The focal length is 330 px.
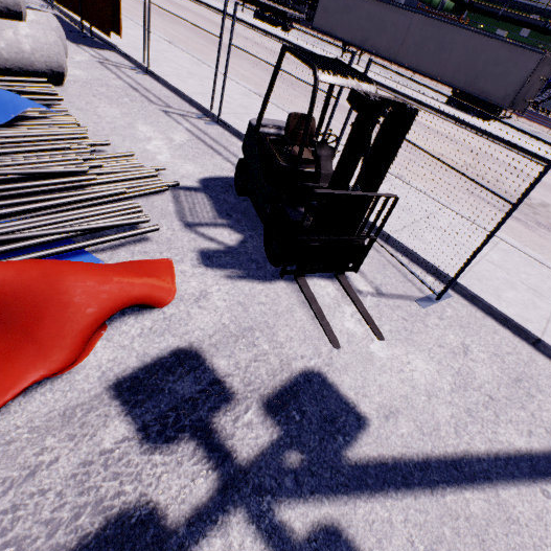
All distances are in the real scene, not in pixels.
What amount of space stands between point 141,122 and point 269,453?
6509 mm

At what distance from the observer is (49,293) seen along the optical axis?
8.67 feet

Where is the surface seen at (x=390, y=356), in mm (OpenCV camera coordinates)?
(1298, 909, 3805)

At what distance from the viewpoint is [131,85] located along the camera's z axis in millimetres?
8055

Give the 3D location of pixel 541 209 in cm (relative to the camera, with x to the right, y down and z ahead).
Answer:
(775, -193, 981)

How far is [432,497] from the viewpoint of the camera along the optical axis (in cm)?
278

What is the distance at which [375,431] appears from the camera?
3075mm

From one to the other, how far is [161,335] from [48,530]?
1.55 meters

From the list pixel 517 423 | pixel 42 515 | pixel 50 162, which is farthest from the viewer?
pixel 50 162

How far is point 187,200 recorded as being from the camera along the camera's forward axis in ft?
16.5

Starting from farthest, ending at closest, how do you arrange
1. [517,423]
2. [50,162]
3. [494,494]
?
1. [50,162]
2. [517,423]
3. [494,494]

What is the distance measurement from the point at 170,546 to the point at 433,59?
24864 mm

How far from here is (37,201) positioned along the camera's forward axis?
3926mm

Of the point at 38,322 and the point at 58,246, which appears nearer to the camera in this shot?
the point at 38,322

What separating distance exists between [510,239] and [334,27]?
77.6 ft

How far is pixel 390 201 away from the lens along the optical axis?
262 inches

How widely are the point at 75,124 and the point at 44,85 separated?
1576 millimetres

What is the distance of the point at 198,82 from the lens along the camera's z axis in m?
9.23

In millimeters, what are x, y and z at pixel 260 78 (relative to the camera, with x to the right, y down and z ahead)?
(-566, -7519, 12687)

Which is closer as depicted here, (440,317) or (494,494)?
(494,494)

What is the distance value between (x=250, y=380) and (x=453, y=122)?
59.2 ft

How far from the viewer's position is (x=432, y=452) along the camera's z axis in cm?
308

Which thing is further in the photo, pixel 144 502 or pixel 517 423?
pixel 517 423
